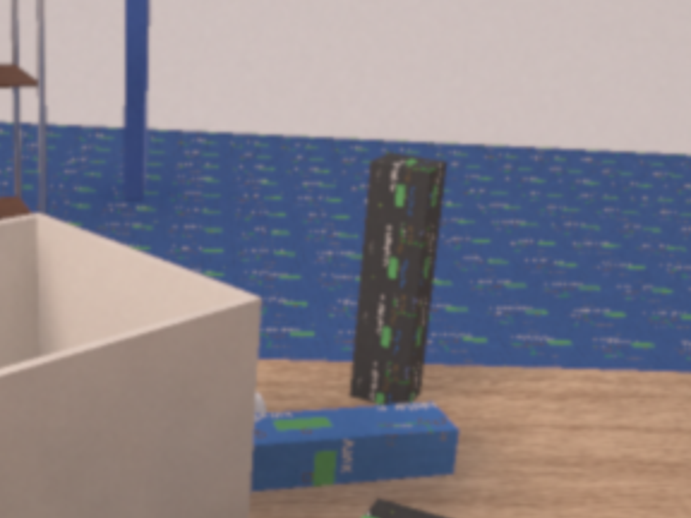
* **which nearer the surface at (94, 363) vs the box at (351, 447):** The surface at (94, 363)
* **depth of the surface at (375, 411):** 31.2 inches
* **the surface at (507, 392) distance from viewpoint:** 36.7 inches
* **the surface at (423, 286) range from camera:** 34.0 inches
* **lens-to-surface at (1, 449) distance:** 19.3 inches
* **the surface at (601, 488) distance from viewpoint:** 31.0 inches
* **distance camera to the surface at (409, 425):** 30.5 inches
